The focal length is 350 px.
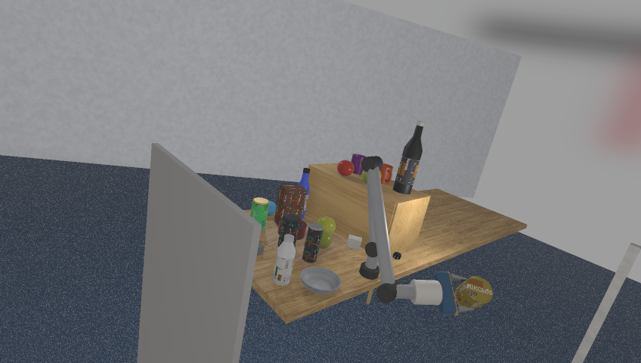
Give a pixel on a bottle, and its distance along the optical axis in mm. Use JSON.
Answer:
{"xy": [410, 162], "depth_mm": 1414}

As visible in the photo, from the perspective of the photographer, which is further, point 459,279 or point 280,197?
point 280,197

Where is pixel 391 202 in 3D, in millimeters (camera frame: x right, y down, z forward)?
(268, 79, 1323)

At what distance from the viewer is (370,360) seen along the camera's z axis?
6.676ft

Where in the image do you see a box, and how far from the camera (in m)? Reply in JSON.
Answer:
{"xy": [290, 201], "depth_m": 1.442}

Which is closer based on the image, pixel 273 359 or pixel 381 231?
pixel 381 231

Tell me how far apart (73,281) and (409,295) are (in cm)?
215.6

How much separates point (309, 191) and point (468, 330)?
1750mm

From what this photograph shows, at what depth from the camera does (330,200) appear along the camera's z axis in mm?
1529

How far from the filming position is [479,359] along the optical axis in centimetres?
223.1

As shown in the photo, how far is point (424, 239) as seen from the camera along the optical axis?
165.8cm

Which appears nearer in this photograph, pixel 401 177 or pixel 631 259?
pixel 401 177

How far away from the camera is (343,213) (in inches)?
58.47

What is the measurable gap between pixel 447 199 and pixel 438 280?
1554mm

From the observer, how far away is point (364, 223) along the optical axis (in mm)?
1413

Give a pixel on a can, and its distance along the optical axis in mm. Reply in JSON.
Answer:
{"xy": [312, 243], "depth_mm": 1199}

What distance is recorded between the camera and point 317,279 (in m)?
1.130

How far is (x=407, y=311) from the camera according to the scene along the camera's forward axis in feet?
8.456

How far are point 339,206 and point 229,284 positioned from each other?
2.426 ft

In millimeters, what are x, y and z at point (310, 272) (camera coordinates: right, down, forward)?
(-33, 296, 1132)
